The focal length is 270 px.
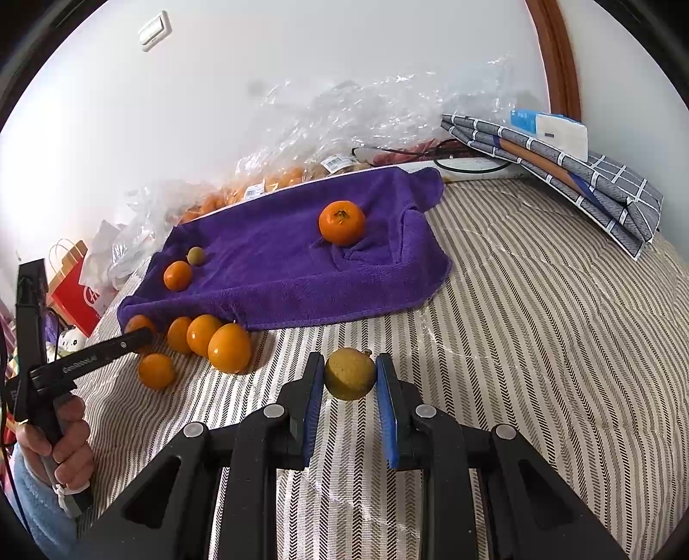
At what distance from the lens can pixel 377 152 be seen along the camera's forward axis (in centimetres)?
38.8

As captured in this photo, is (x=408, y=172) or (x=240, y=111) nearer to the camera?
(x=408, y=172)

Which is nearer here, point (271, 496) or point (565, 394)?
point (271, 496)

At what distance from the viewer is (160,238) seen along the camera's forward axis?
1.197ft

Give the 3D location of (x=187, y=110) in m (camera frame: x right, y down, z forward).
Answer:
(-0.349, -0.394, 0.391)

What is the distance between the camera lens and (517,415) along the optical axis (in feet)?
0.349

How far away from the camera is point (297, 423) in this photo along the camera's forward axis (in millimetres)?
71

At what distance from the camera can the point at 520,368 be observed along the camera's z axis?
4.89 inches

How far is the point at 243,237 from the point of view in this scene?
13.39 inches

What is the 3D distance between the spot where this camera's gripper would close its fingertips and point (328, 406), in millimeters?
34

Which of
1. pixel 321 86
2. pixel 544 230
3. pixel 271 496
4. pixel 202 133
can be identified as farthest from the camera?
pixel 202 133

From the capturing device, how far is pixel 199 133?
430 millimetres

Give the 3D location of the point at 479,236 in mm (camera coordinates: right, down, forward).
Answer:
(120, -52, 220)

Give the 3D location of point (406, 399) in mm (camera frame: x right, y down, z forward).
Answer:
(19, 36, 84)

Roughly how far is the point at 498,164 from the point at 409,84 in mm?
205

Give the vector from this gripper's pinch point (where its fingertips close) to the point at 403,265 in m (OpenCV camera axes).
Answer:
(0.032, -0.053, 0.030)

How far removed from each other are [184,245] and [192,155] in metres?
0.287

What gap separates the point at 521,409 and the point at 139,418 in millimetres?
285

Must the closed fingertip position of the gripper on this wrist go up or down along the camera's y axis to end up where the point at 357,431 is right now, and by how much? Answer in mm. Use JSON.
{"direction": "down", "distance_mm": 37}

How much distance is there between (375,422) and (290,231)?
244 mm

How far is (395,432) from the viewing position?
0.225 feet

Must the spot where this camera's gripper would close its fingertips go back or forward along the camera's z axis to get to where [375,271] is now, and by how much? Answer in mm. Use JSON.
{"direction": "forward", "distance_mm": 32}

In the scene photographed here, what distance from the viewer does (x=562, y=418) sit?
0.094 m

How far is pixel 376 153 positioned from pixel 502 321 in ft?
1.140

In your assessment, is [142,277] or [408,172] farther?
[142,277]

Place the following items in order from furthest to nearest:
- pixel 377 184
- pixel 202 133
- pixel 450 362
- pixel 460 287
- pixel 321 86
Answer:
1. pixel 202 133
2. pixel 321 86
3. pixel 377 184
4. pixel 460 287
5. pixel 450 362

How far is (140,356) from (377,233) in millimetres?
289
